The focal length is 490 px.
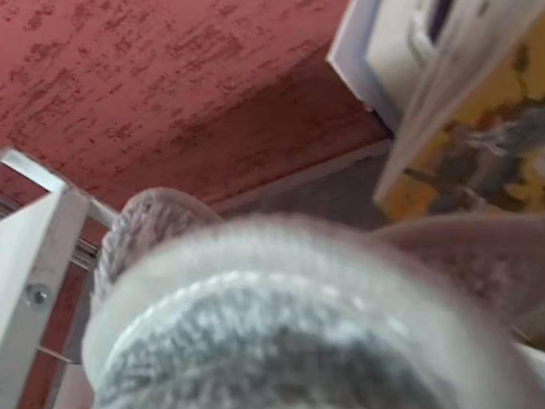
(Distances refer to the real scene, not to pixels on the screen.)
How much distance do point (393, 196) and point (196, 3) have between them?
31.7 centimetres

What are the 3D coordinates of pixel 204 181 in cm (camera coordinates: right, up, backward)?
(-10.4, 3.3, -71.2)

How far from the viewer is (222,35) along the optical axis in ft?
1.60

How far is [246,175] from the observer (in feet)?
2.25

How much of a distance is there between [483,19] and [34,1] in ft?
1.39

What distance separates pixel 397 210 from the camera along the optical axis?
8.88 inches

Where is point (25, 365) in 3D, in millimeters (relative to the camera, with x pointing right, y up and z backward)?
(-73, -44, -136)

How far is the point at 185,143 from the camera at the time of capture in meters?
0.64

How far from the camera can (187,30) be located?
0.48 m

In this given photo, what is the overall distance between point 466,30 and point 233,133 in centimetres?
40.7

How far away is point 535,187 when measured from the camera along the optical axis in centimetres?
26.2

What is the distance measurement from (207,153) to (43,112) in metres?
0.23

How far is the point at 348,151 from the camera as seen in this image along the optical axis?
2.017 ft

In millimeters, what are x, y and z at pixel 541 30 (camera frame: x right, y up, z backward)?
(104, 66, -217)

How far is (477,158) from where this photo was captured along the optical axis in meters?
0.23

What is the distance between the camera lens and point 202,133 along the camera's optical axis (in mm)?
617
